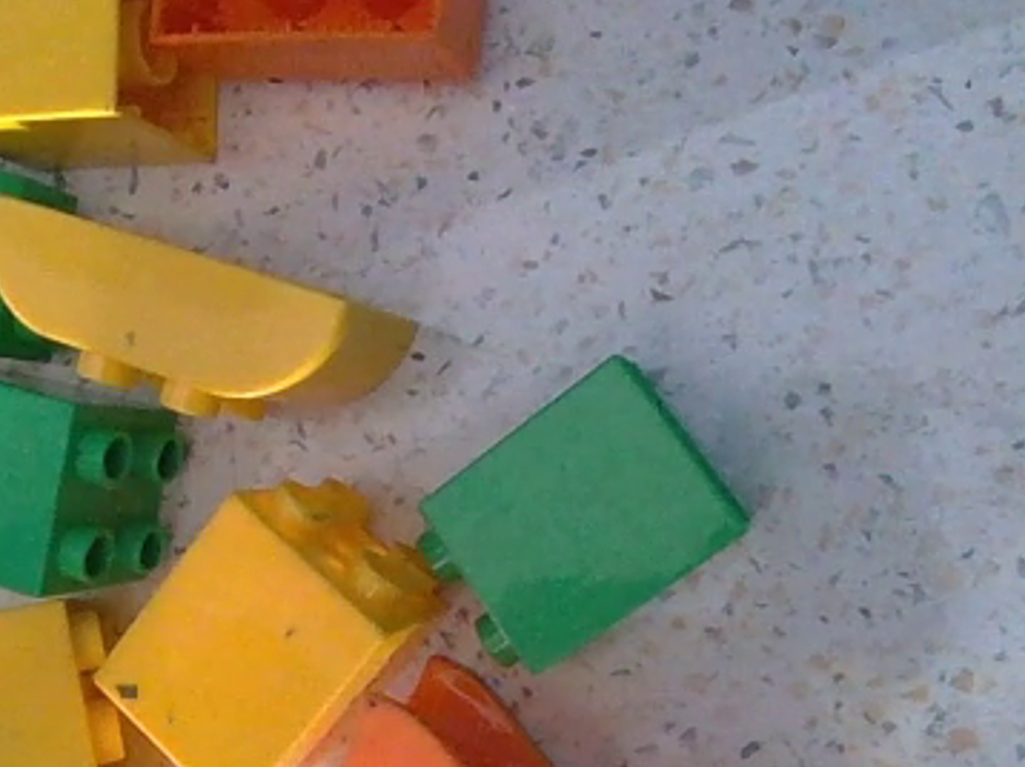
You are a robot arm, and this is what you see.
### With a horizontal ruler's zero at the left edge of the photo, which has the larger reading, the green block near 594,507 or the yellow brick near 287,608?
The green block

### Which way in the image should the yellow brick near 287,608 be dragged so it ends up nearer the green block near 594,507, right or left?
Right

